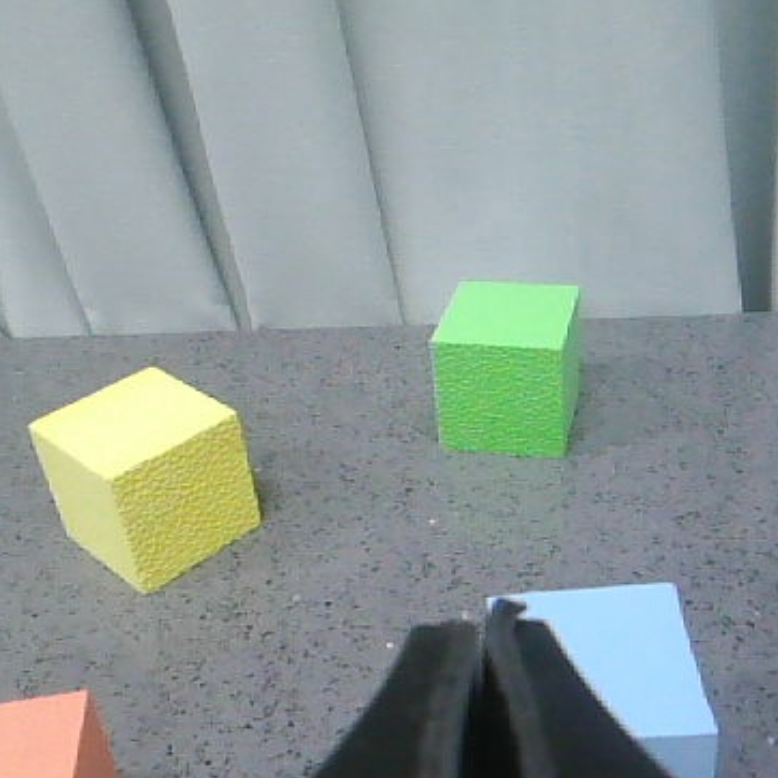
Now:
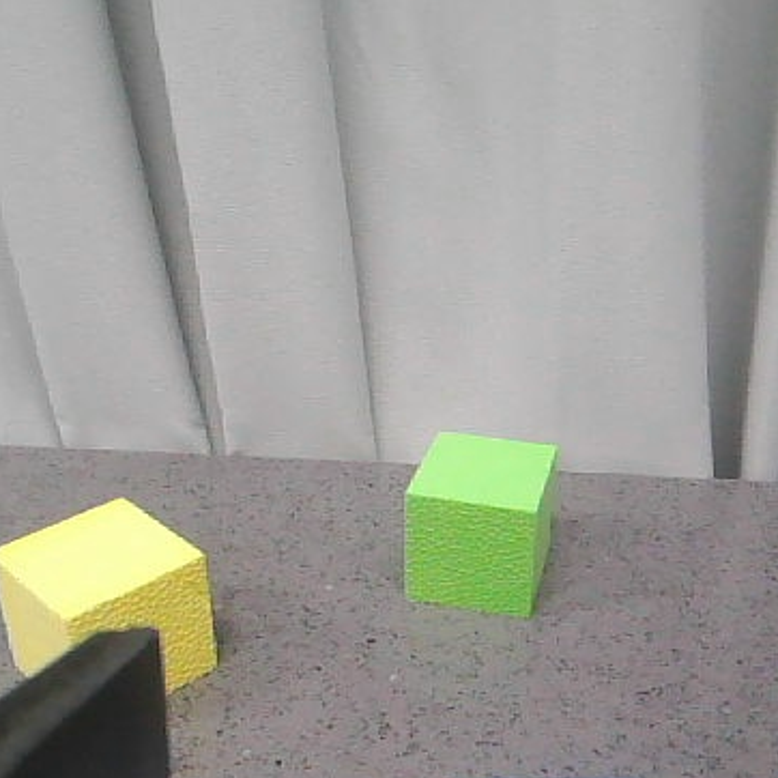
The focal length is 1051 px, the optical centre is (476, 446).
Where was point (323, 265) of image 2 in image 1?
[329, 123]
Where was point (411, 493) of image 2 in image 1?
[436, 341]
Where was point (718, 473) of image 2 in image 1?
[748, 308]
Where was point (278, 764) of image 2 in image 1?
[328, 605]
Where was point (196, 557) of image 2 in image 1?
[229, 415]
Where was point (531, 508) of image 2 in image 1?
[557, 345]
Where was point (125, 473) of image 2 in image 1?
[156, 354]
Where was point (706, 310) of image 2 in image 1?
[725, 137]
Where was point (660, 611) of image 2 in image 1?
[694, 442]
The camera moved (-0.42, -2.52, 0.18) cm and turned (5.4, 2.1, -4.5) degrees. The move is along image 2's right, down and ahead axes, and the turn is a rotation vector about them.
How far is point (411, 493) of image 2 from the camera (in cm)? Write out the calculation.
In image 1: (436, 341)
Lens distortion: small
With the camera's turn undone = (436, 341) rotated by (-5.4, -2.1, 4.5) degrees = (402, 436)
Parallax in y = 436 - 493 = -57 px
Pixels from centre = 436 - 446 = -10 px
Depth = (focal length * move down - pixels from centre * move ahead) / parallax = (1051 * (-2.52) - (-10) * 0.18) / (-57) = (-2648.52 - (-1.8)) / (-57) = -2646.72 / (-57) = 46.4 cm
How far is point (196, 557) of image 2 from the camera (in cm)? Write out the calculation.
In image 1: (229, 415)
Lens distortion: small
With the camera's turn undone = (229, 415) rotated by (-5.4, -2.1, 4.5) degrees = (187, 493)
Parallax in y = 493 - 557 = -64 px
Pixels from centre = 493 - 446 = 47 px
Depth = (focal length * move down - pixels from centre * move ahead) / parallax = (1051 * (-2.52) - 47 * 0.18) / (-64) = (-2648.52 - 8.46) / (-64) = -2656.98 / (-64) = 41.5 cm
